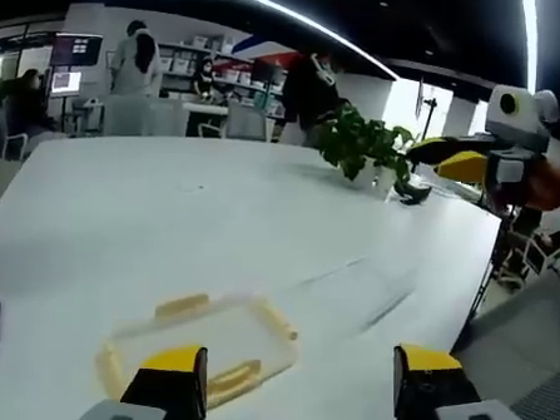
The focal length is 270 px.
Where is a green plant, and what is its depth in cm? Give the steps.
Position in the image: (350, 139)
Opposite edges: (322, 129), (407, 167)
Size in the image = √((407 - 322)² + (167 - 129)²) = 93 px
Real size ≈ 32.9 cm
Distance from the camera = focal length · real size / size in the image = 270 · 32.9 / 93 = 95.5 cm
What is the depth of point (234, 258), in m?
0.373
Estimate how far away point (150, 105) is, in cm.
122.9
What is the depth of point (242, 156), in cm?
96.1
